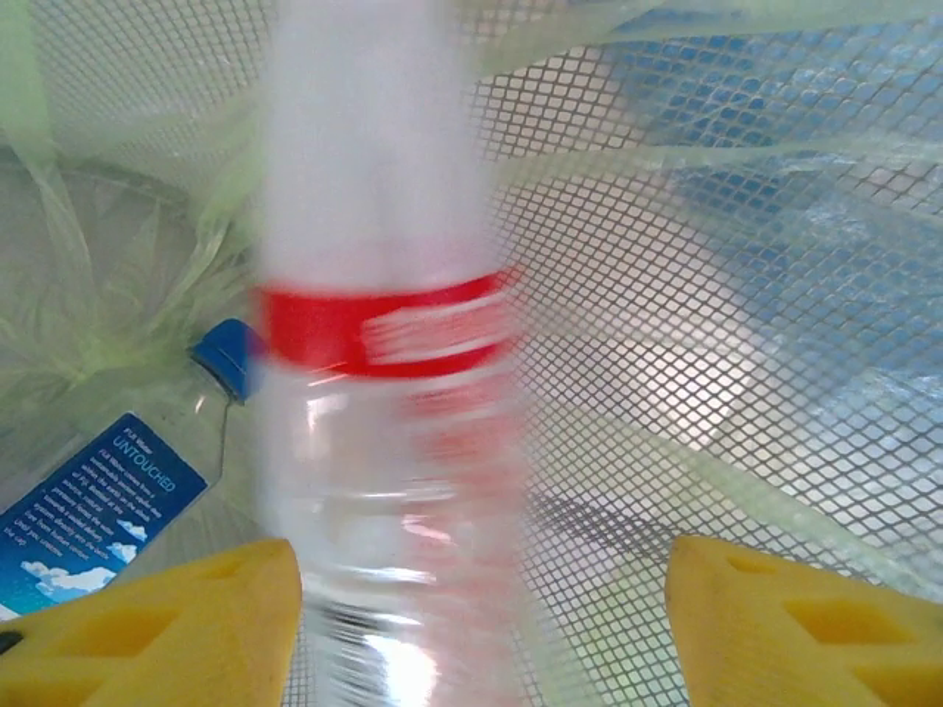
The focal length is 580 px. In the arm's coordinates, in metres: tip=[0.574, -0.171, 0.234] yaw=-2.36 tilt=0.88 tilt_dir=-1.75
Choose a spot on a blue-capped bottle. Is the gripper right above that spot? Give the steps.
Blue-capped bottle: at (99, 472)
Going straight down, the gripper lands at: (181, 459)
Error right in the image ≈ -0.025 m
Error up in the image ≈ -0.002 m
Image right, in the arm's axes = (cos(yaw), sin(yaw)) = (cos(-2.36), sin(-2.36)) = (-0.710, -0.704)
Image up, in the arm's axes = (-sin(yaw), cos(yaw)) = (0.704, -0.710)
Move = error right · image right + error up · image up = -0.025 · (-0.710, -0.704) + (-0.002) · (0.704, -0.710) = (0.016, 0.019) m
New position = tip + move = (0.574, -0.171) + (0.016, 0.019) = (0.590, -0.152) m
Distance to move = √(0.016² + 0.019²) = 0.025 m
Lined up (within 0.02 m)? 0.025 ≥ 0.02, so no
